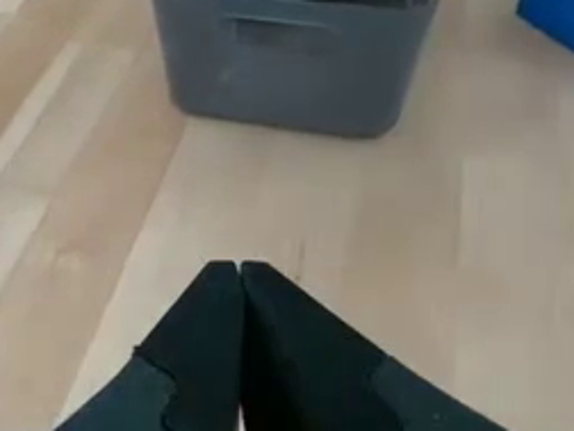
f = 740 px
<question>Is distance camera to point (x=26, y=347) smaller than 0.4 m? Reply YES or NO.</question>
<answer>YES</answer>
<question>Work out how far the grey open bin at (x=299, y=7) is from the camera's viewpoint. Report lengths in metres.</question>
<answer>It's about 0.337 m away.</answer>
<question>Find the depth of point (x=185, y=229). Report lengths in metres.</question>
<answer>It's 0.342 m away.</answer>
